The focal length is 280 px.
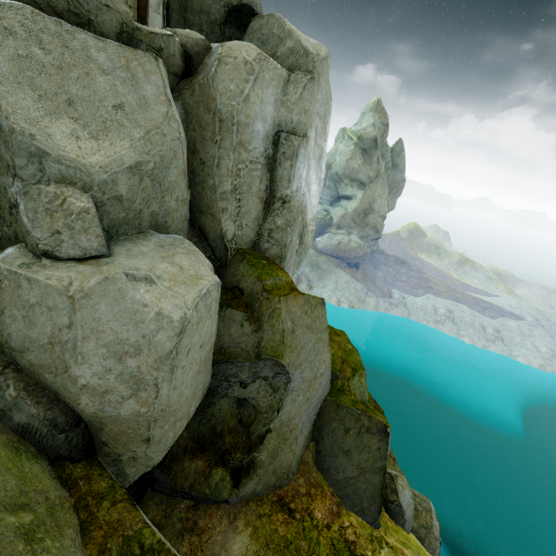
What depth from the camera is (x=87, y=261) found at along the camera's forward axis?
573 cm

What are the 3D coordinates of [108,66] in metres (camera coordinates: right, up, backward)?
(-3.88, 4.83, -6.35)

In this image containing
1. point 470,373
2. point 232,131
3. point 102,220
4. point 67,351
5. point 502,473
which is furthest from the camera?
point 470,373

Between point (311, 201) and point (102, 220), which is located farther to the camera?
point (311, 201)

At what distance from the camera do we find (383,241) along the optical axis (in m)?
73.4

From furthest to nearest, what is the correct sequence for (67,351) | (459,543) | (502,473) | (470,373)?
(470,373) → (502,473) → (459,543) → (67,351)

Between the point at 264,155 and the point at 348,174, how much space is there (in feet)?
160

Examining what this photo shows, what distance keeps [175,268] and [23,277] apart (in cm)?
275

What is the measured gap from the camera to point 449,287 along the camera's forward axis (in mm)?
55312

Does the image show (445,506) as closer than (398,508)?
No

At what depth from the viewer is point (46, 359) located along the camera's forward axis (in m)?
5.45

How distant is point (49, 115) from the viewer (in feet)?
18.2

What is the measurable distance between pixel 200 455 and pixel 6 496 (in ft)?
18.1

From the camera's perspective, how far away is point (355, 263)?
2016 inches

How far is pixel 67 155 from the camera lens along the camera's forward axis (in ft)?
18.2

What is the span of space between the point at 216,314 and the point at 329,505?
818cm

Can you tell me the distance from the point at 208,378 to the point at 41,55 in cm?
861

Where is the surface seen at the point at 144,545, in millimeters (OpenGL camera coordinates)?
(-2650, -5308, -5523)

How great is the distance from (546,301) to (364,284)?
5413 cm

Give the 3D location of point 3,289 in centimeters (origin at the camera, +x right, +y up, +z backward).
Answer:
(-530, -23, -537)

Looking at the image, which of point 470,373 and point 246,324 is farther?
point 470,373

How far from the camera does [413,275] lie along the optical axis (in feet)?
188

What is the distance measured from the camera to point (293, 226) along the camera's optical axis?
12.6 m
